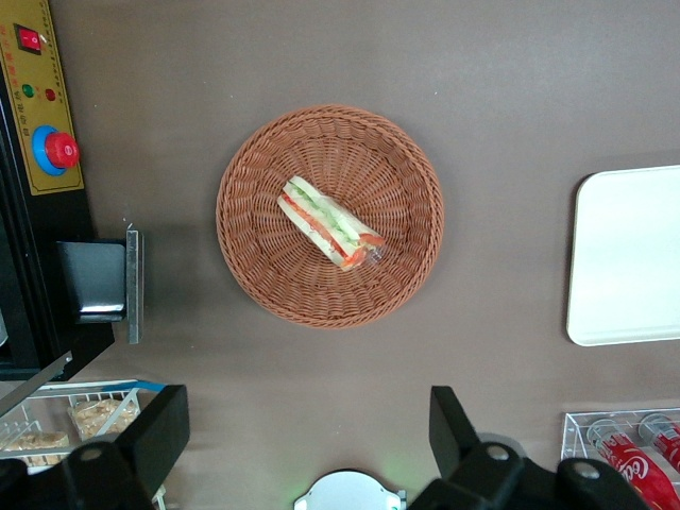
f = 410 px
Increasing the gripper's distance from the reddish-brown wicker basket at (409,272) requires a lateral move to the left.
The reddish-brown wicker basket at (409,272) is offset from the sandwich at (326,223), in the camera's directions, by 4.3 inches to the right, 2.4 inches down and 2.9 inches forward.
